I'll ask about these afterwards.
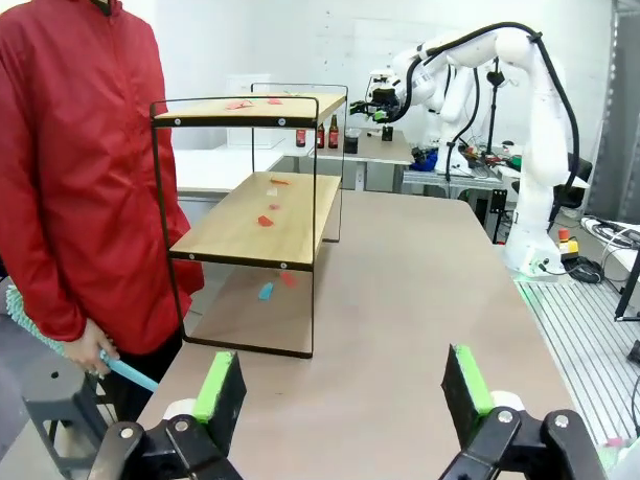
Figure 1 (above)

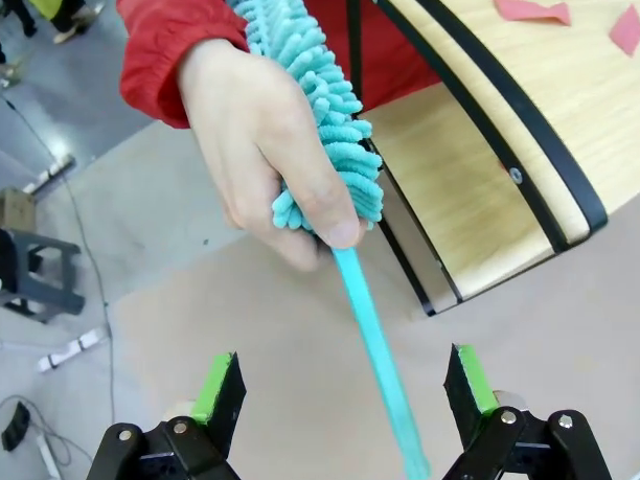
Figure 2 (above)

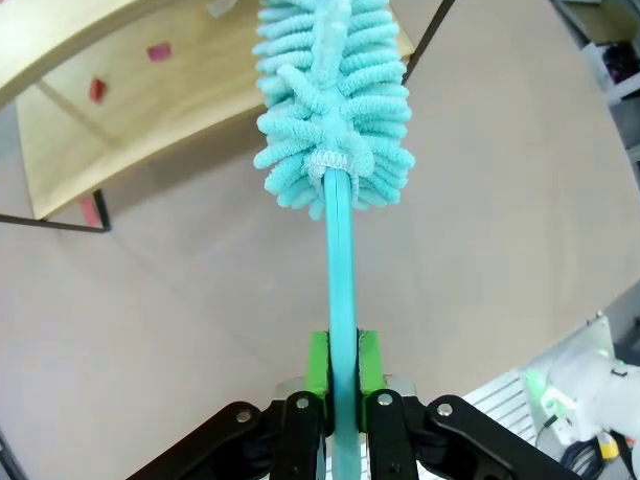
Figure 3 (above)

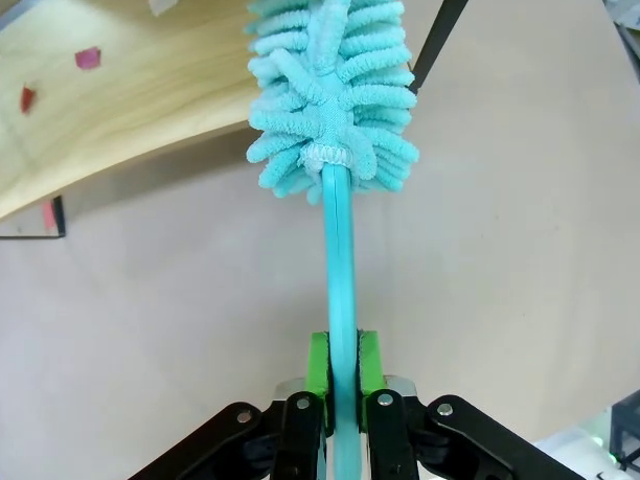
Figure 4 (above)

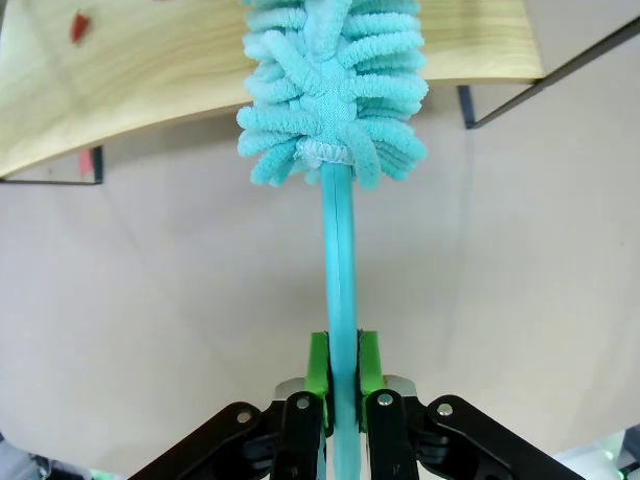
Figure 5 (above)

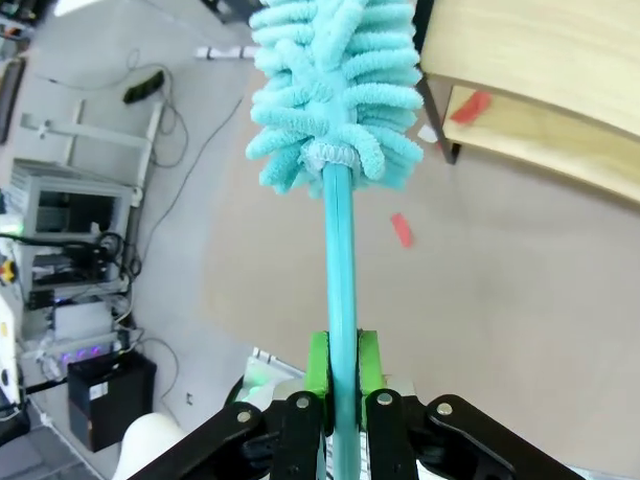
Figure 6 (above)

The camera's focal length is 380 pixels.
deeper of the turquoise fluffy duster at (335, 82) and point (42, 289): point (42, 289)
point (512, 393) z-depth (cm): 50
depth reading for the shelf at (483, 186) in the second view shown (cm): 33
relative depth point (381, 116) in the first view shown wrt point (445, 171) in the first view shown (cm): -90
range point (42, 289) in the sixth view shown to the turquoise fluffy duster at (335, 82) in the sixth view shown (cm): 196
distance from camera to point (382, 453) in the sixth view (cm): 9
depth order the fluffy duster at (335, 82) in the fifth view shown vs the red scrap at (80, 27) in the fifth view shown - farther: red scrap
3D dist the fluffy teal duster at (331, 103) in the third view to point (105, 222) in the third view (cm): 44
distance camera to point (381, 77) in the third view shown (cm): 13
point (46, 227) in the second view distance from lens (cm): 164
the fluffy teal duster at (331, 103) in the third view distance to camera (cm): 13
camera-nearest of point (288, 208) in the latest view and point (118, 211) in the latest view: point (288, 208) in the latest view
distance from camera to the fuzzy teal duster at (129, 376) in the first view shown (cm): 67
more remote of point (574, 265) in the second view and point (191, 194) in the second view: point (191, 194) in the second view
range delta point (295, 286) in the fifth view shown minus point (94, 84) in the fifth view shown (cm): 17
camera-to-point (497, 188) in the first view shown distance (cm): 203
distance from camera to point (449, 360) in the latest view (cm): 54
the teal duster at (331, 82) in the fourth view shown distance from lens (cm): 12
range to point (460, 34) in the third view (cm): 49
